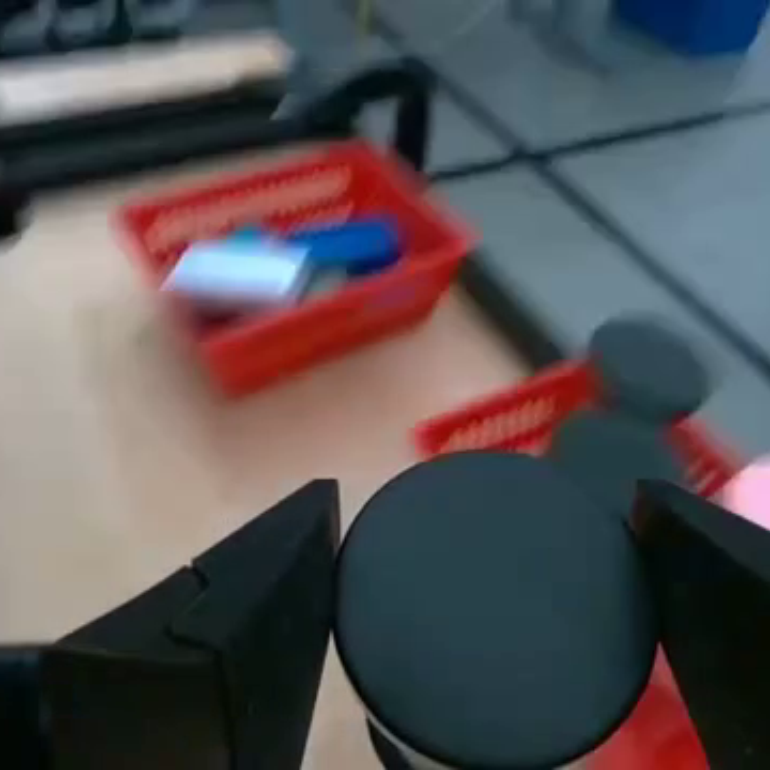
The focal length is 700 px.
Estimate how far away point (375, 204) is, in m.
0.390
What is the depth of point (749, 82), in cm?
249.3
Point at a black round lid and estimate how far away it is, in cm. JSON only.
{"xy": [493, 623], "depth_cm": 8.6}
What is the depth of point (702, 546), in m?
0.084
